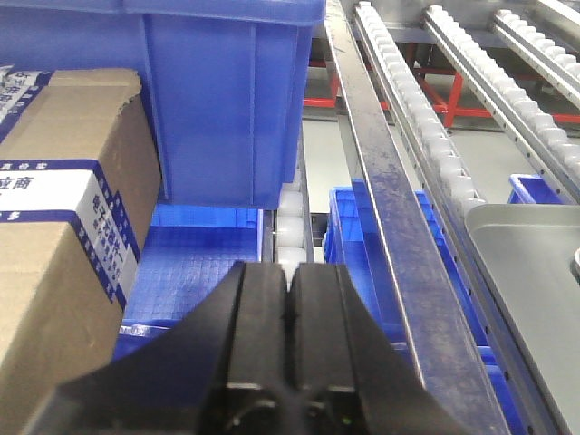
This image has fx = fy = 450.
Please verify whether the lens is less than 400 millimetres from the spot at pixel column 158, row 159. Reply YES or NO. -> YES
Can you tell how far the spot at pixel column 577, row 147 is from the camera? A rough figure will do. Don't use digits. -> Four hundred eighty-two millimetres
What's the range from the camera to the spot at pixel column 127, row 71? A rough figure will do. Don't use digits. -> Two hundred eighty-two millimetres
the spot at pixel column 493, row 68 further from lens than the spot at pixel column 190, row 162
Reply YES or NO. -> YES
